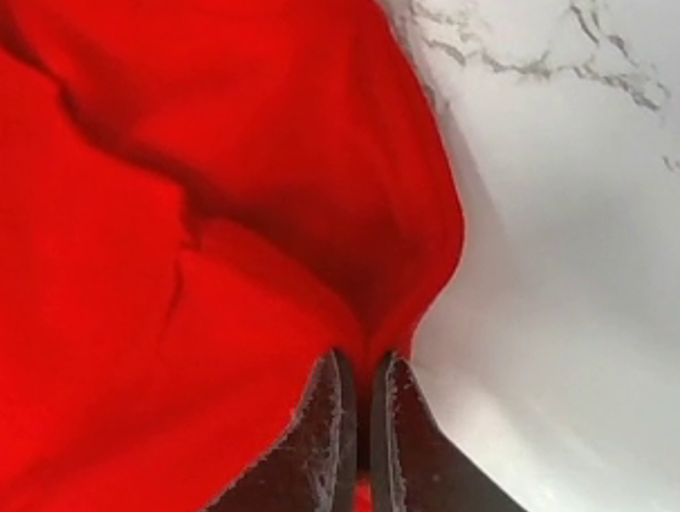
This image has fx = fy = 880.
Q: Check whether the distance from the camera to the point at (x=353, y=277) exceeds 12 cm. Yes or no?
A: yes
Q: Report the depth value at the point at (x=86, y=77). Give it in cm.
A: 20 cm
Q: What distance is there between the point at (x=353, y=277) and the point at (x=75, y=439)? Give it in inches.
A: 3 in
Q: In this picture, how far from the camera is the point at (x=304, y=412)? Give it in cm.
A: 12 cm
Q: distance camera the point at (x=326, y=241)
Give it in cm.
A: 18 cm
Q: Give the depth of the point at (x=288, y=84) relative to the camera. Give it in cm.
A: 17 cm
